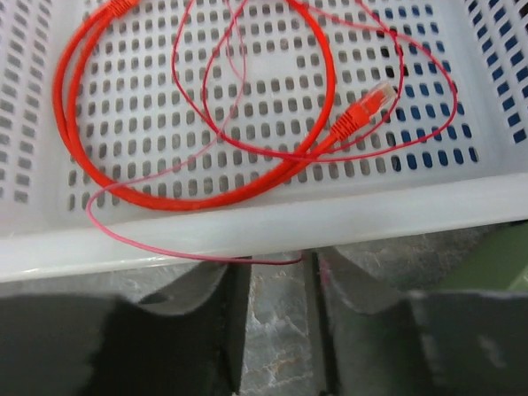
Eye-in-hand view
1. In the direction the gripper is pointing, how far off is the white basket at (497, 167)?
6 centimeters.
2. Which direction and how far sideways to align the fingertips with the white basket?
Right 13 centimeters.
